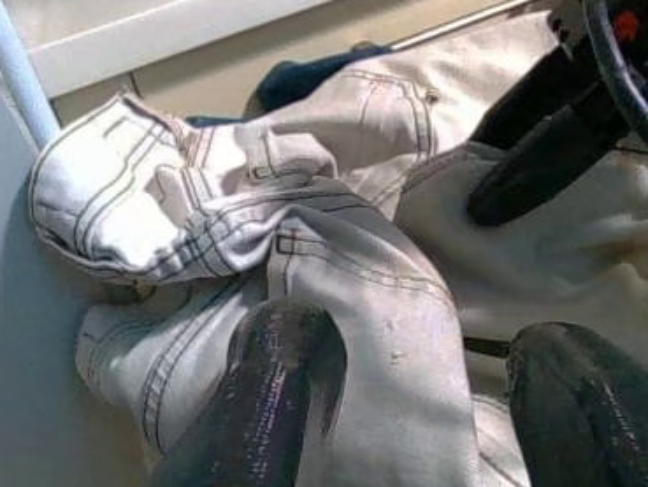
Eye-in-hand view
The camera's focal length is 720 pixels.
**Give a pixel on any garment, and its distance along the optical axis in inches.**
(318, 259), 10.4 inches

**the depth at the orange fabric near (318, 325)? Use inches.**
No orange fabric in view

